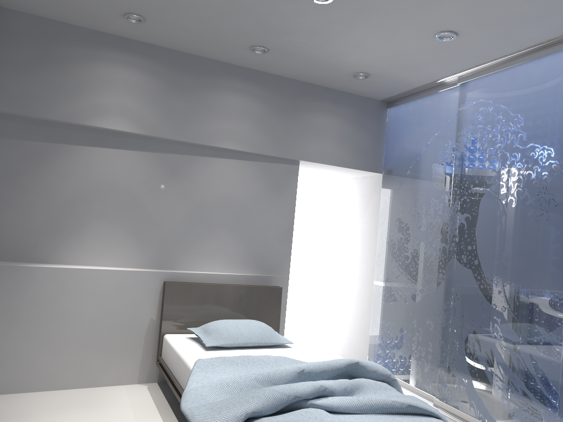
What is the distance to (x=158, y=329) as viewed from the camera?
3958 mm

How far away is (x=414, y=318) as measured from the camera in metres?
4.33

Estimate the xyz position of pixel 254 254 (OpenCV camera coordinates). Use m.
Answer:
(-0.25, 0.39, 4.44)

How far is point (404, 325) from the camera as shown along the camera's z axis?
445 centimetres

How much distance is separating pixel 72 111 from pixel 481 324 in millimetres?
3482

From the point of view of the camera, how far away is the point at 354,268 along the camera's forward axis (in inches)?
210

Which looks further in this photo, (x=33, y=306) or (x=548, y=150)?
(x=33, y=306)

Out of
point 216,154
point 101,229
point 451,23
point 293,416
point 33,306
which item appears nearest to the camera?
point 293,416

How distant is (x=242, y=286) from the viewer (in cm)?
416

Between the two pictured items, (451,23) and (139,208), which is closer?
(451,23)

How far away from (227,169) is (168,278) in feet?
3.57

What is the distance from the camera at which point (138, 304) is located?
3.87 m

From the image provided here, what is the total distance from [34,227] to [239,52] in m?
2.13

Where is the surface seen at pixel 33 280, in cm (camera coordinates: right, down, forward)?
(-178, 50, 349)

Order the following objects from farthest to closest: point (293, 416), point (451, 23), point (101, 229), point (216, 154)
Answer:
point (216, 154) → point (101, 229) → point (451, 23) → point (293, 416)

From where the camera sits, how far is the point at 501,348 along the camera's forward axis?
3.44m

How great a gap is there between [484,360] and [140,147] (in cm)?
314

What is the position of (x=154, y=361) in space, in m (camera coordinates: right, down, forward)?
(-1.03, 1.22, 3.94)

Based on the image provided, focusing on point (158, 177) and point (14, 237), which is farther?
point (158, 177)

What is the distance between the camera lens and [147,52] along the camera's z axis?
3988 mm

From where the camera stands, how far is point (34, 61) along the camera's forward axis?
363cm

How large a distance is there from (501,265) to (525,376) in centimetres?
75

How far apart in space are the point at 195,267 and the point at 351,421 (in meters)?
2.29
